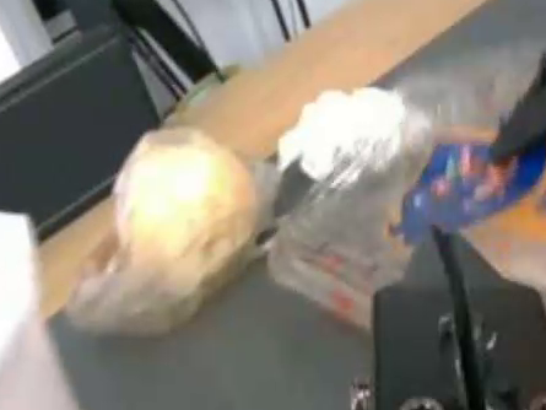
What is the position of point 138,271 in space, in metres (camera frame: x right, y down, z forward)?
(-0.068, 0.027, 0.329)

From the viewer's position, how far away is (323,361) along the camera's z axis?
9.61 inches

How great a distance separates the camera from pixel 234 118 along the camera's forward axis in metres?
0.571

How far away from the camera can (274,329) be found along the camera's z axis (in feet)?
0.915

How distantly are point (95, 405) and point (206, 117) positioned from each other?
34.0 cm

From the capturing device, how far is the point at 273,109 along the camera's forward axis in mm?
535

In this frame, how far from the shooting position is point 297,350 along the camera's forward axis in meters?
0.258

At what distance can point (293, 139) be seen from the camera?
37.9 centimetres

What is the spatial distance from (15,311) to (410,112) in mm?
234

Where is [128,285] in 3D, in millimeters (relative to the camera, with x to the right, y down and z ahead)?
(-73, 32, 329)

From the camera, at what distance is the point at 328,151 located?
0.358m

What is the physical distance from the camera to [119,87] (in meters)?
0.564

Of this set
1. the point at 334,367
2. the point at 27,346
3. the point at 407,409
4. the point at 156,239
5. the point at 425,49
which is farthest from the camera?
the point at 425,49

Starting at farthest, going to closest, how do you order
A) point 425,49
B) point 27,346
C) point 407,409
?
point 425,49 → point 27,346 → point 407,409

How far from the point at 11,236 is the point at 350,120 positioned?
200mm

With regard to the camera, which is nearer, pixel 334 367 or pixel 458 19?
pixel 334 367

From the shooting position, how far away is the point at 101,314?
331 mm

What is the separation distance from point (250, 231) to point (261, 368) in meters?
0.083

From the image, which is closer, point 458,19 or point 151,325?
point 151,325

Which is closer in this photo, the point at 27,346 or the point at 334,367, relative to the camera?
the point at 27,346

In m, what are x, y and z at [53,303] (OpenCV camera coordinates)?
(-0.154, 0.054, 0.461)

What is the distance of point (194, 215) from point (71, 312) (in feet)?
0.249

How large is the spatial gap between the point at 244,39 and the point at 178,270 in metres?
3.126
